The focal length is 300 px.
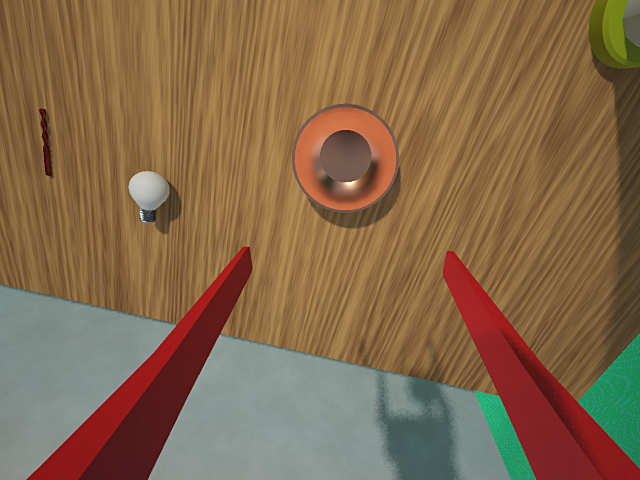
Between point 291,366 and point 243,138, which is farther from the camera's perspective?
point 291,366

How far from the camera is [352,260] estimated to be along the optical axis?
39.2cm

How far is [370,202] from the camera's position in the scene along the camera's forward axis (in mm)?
324

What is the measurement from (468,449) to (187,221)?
2.263 feet

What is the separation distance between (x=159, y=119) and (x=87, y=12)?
10.5 cm

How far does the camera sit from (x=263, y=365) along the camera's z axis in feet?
2.25

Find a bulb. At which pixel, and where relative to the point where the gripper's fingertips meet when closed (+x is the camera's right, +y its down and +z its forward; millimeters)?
(148, 193), offset (-193, -58, 213)

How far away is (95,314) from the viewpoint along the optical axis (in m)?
0.71

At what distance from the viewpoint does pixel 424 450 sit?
587 mm

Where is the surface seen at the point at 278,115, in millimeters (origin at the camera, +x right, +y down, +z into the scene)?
(-42, -133, 327)

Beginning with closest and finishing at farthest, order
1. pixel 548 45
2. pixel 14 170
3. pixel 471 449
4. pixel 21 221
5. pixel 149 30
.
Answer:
pixel 548 45
pixel 149 30
pixel 14 170
pixel 21 221
pixel 471 449

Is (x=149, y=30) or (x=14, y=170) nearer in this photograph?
(x=149, y=30)

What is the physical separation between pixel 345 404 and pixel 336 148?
0.55 metres

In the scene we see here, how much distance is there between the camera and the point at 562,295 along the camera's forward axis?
384mm

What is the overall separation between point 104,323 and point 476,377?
0.75 m

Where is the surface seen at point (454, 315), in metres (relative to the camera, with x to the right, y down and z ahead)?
(0.191, 0.105, 0.414)

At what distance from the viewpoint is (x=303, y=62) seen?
11.92 inches

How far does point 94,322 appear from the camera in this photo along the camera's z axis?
69.5 cm

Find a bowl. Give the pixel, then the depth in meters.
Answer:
(345, 158), 0.334 meters
